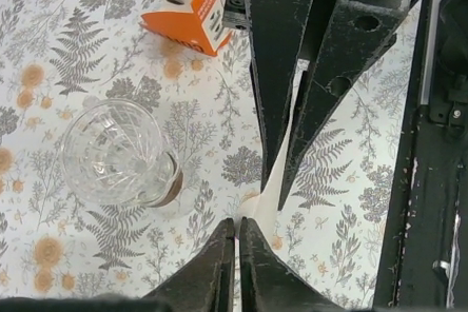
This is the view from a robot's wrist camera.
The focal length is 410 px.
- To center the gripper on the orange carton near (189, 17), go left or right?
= left
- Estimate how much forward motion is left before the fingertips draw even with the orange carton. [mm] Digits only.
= 414
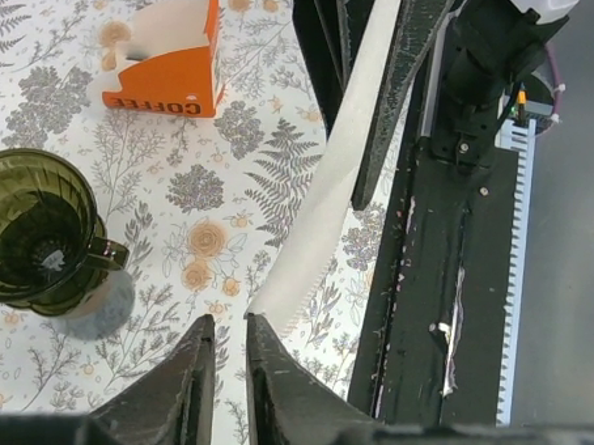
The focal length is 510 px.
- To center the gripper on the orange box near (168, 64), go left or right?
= left
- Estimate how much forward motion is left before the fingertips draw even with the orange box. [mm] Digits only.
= 379
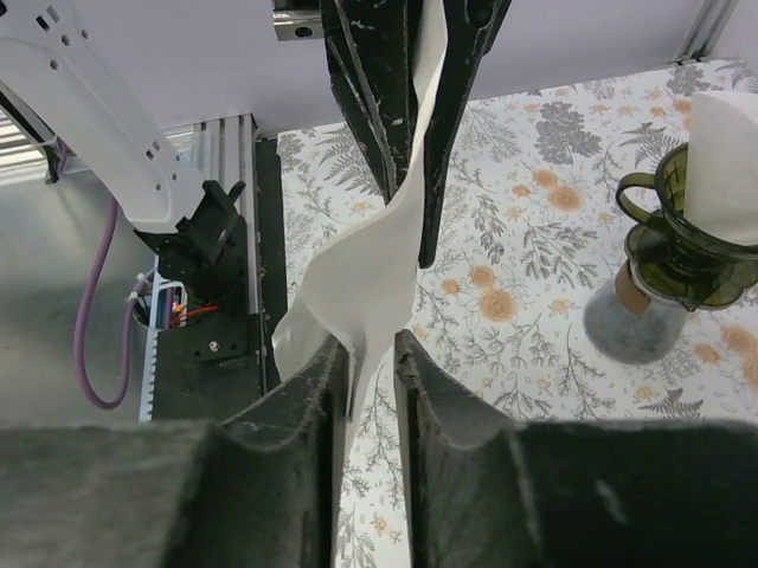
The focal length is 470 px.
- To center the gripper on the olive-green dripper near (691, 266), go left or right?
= right
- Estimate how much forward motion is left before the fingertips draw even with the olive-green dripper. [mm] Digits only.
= 152
